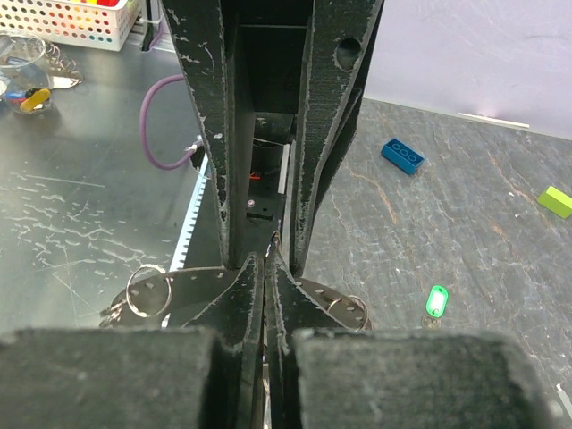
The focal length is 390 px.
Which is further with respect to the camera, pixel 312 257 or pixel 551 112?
pixel 551 112

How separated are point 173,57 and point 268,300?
726 mm

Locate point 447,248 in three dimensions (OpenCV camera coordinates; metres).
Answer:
(0.232, 0.048, 0.567)

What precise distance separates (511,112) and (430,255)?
19.28 inches

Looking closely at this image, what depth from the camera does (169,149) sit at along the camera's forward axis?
1.899 feet

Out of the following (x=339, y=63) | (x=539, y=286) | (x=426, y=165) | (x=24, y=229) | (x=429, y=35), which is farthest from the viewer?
(x=429, y=35)

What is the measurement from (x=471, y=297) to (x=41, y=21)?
0.812 metres

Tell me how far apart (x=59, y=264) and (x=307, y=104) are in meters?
0.424

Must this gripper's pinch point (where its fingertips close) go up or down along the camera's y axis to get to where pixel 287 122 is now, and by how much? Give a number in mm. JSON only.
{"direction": "up", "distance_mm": 128}

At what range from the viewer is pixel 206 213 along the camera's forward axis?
51.9cm

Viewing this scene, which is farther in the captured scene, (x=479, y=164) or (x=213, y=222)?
(x=479, y=164)

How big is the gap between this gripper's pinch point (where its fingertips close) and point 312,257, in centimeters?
36.9

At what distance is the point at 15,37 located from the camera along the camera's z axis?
1.959 ft

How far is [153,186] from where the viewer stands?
0.530 m

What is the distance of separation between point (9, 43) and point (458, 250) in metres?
0.762

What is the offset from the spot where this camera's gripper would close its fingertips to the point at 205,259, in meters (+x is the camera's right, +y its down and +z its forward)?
(-0.093, 0.039, 0.328)

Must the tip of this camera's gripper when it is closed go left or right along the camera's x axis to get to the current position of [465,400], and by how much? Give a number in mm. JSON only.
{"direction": "right", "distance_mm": 22}

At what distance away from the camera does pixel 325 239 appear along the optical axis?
1.755 feet

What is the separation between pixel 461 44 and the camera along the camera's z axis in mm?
737

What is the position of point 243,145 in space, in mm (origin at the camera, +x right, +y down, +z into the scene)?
(-17, -27, 149)

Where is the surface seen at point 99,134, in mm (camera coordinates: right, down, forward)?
(-281, -120, 568)

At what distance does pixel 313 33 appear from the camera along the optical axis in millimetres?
115

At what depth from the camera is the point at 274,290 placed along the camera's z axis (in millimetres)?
103

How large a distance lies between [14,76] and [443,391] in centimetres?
68.2

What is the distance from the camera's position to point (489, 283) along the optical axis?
544mm

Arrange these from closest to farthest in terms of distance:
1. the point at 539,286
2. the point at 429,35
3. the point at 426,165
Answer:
1. the point at 539,286
2. the point at 426,165
3. the point at 429,35

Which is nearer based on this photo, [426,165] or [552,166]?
[426,165]
